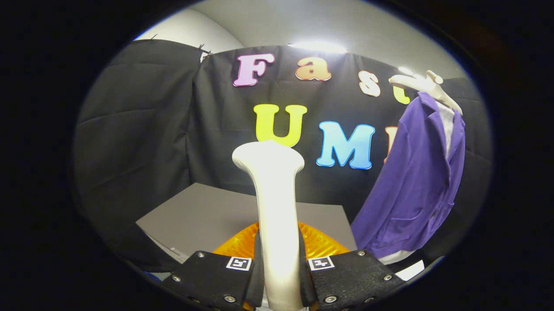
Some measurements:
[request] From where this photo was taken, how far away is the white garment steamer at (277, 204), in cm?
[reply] 11.6 centimetres
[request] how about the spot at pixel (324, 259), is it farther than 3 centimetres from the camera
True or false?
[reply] true
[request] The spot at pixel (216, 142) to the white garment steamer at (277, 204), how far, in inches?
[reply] 32.8 inches
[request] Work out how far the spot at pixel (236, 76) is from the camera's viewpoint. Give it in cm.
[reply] 79.1 centimetres
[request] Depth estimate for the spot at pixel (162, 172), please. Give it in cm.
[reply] 64.0 centimetres
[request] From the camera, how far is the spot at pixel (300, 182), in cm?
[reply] 89.4 centimetres
